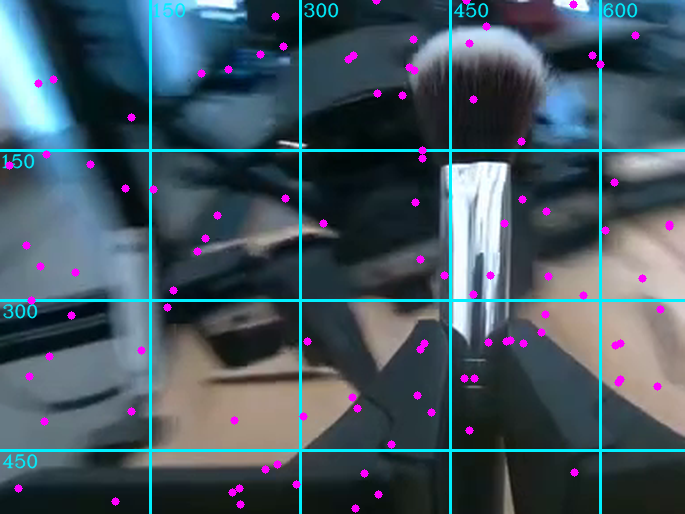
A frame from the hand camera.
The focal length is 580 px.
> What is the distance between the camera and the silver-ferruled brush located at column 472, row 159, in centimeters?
around 10.3 cm
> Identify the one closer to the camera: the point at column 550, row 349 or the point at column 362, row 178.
the point at column 550, row 349
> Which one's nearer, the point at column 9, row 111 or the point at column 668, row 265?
the point at column 668, row 265
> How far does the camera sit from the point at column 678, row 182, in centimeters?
around 61.1 cm
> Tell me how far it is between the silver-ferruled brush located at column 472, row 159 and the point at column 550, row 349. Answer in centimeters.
around 3.7 cm
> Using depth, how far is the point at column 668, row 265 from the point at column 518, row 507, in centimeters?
around 49.3 cm
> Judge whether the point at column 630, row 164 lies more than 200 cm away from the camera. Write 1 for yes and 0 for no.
0
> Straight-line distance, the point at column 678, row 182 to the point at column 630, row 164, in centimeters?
around 8.5 cm
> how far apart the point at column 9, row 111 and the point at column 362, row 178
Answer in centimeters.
around 538.3 cm
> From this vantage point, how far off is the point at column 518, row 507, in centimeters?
around 8.2 cm
